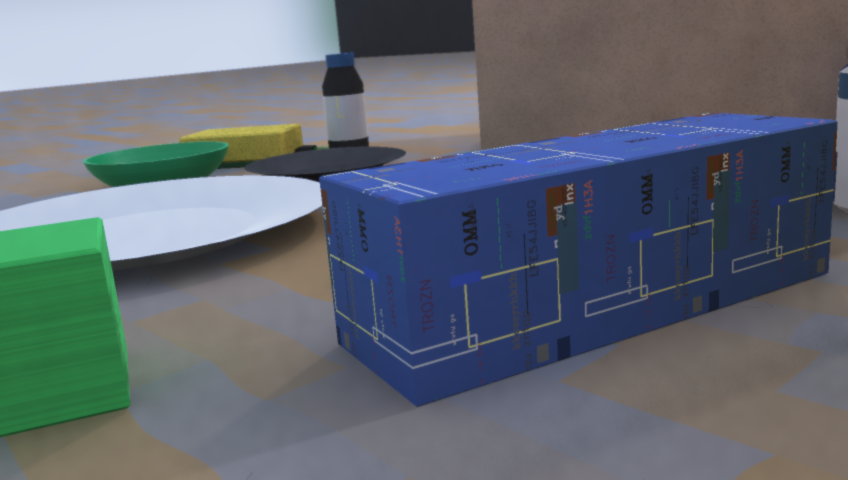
**How far is point (178, 353) from where the picture was taken?**
30.6 cm

**How far is the box at (570, 243) from where the picture was taken?**
26.3 cm

**How far is the plate at (324, 162) from where the picture was taken?**
72.6 cm

**How far is the bowl at (158, 167) from where the picture was taken?**
63.8 cm

**How far is the bottle at (344, 103) from where the picture was taken?**
79.9 cm

**How far is point (489, 162) from where the picture was taken?**
28.3 cm

**Is point (767, 160) farther from the camera than point (785, 46)?**
no

**In terms of depth, which comes first from the camera: point (633, 434) or point (186, 268)?**
point (633, 434)

